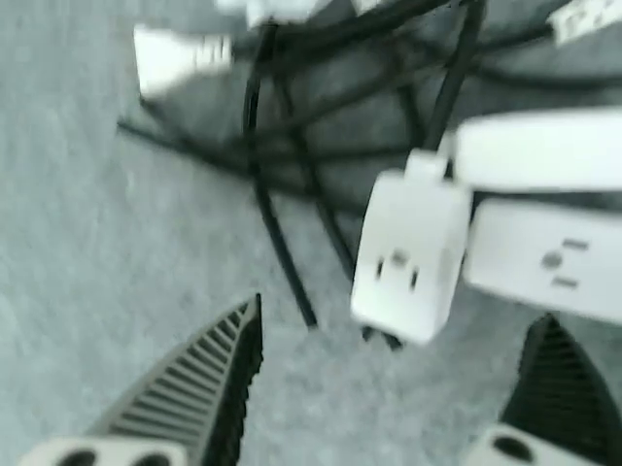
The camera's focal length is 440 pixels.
- I need to know which of the surface at (x=429, y=270) and the surface at (x=67, y=151) is farther from the camera.
- the surface at (x=67, y=151)
- As seen in the photo, which lies farther from the camera: the surface at (x=126, y=106) or the surface at (x=506, y=326)?
- the surface at (x=126, y=106)
- Let me know the depth of the surface at (x=573, y=28).
- about 13.6 centimeters
